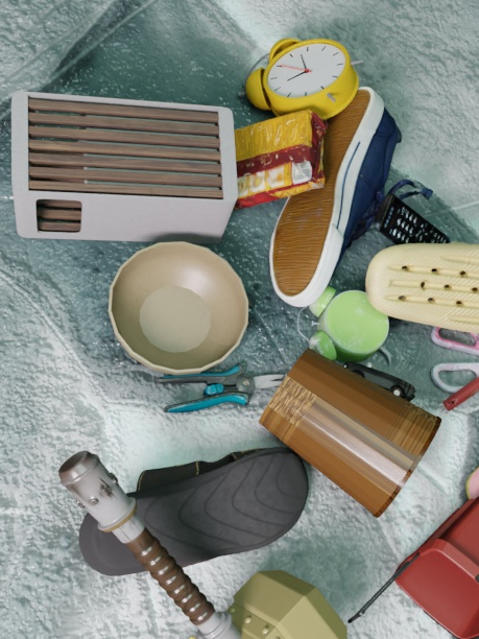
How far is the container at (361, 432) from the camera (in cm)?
106.4
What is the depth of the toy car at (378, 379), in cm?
112.9
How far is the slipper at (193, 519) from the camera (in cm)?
101.5
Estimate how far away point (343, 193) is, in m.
1.101
